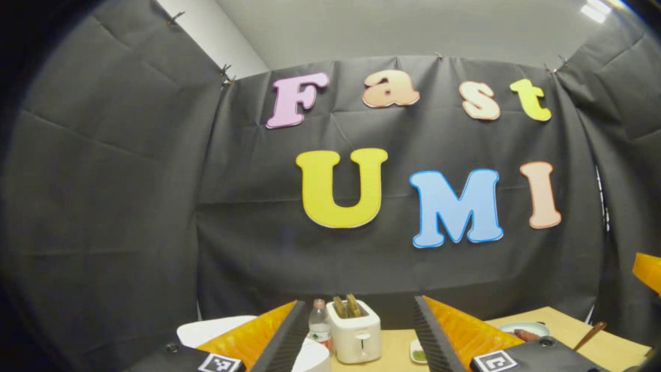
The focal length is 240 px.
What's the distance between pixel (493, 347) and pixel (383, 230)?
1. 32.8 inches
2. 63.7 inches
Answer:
1
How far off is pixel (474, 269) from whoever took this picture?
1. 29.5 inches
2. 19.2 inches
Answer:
1
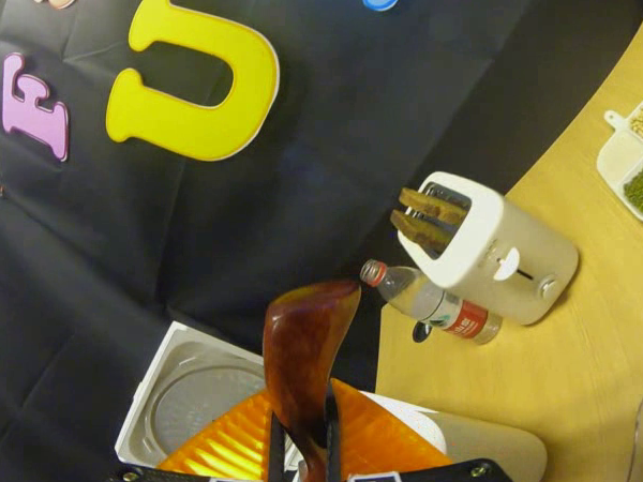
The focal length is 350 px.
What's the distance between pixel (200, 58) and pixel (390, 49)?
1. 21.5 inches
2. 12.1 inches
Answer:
2
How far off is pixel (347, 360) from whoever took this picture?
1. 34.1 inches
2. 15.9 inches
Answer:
1
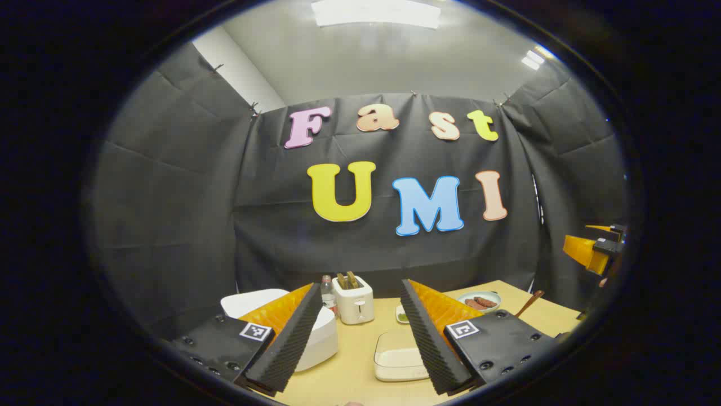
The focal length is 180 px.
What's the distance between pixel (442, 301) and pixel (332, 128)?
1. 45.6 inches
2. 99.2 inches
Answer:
1
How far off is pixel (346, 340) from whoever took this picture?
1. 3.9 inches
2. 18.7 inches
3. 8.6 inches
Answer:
2
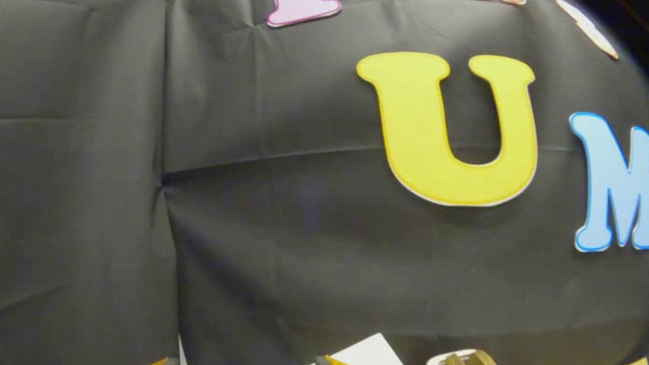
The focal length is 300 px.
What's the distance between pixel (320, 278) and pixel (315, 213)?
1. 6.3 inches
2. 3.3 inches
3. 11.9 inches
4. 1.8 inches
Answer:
1
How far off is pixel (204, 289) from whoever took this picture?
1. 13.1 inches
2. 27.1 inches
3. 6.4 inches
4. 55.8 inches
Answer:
2
